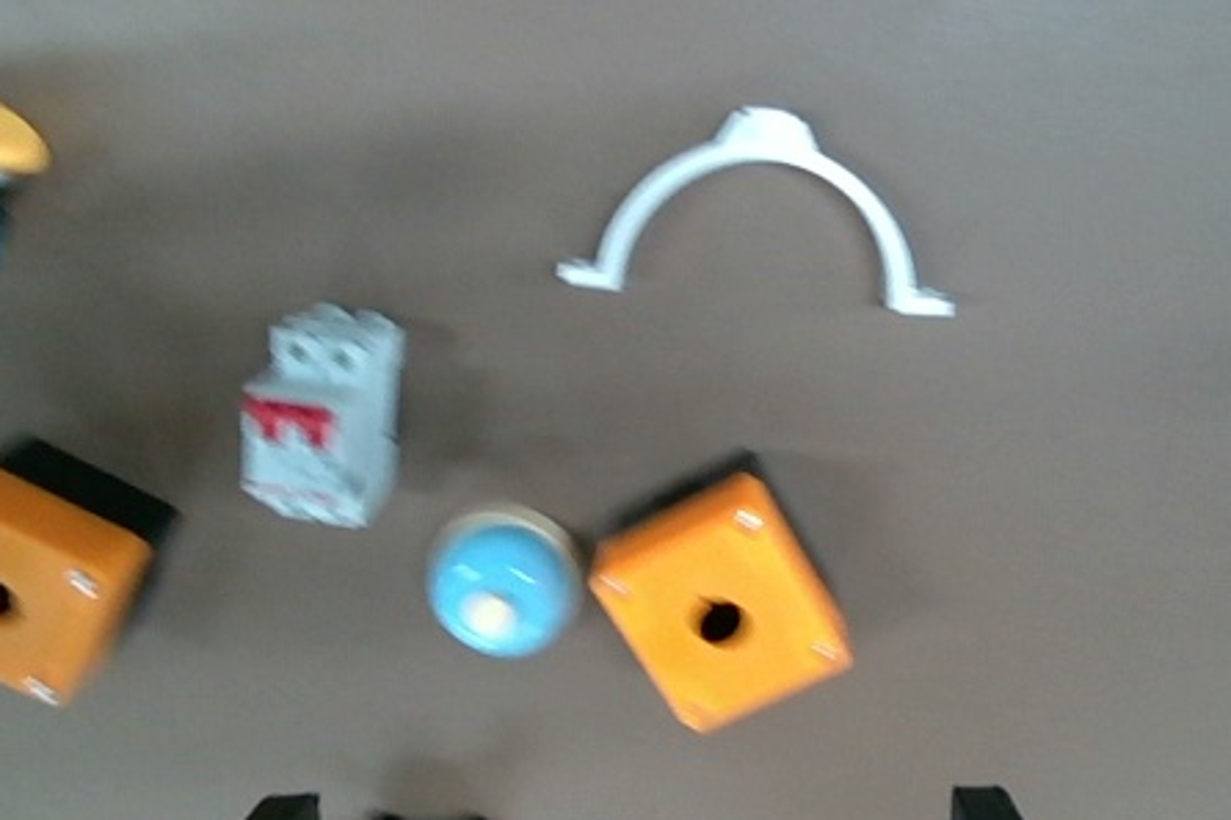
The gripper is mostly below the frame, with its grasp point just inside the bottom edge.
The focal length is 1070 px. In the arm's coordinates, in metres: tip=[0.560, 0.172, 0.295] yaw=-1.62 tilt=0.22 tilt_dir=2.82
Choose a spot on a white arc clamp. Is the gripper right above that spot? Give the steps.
White arc clamp: at (760, 133)
Where the gripper would land: (716, 333)
Offset right in the image ~ 0.017 m
Offset up in the image ~ 0.081 m
Image right, in the arm's axes = (cos(yaw), sin(yaw)) = (cos(-1.62), sin(-1.62)) = (-0.049, -0.999)
Image up, in the arm's axes = (-sin(yaw), cos(yaw)) = (0.999, -0.049)
Move = offset right * image right + offset up * image up = 0.017 * (-0.049, -0.999) + 0.081 * (0.999, -0.049) = (0.080, -0.021) m
New position = tip + move = (0.560, 0.172) + (0.080, -0.021) = (0.640, 0.151) m
Length of the move = sqrt(0.080**2 + (-0.021)**2) = 0.083 m
Lined up (within 0.02 m)? 0.083 >= 0.02, so no
